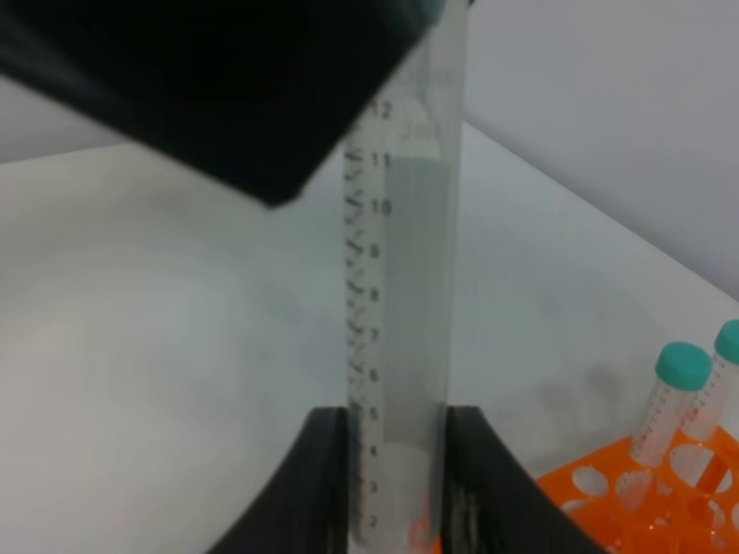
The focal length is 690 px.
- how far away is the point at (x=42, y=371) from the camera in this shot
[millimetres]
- 421mm
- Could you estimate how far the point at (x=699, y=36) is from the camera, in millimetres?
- 519mm
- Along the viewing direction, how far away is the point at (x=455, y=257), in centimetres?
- 54.2cm
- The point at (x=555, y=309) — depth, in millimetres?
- 516mm
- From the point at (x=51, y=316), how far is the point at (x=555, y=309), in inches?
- 13.8in
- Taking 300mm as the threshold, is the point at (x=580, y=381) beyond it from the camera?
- yep
